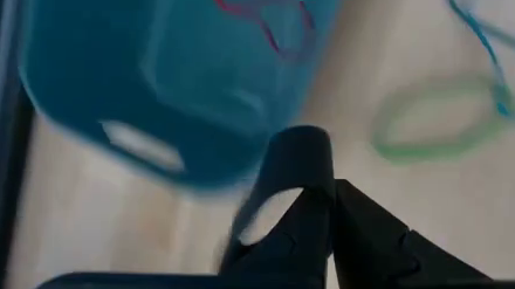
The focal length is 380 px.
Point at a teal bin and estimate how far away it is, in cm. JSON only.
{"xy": [180, 5], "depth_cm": 24.2}
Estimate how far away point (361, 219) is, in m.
0.08
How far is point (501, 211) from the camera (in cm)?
20.0
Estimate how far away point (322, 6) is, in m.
0.22
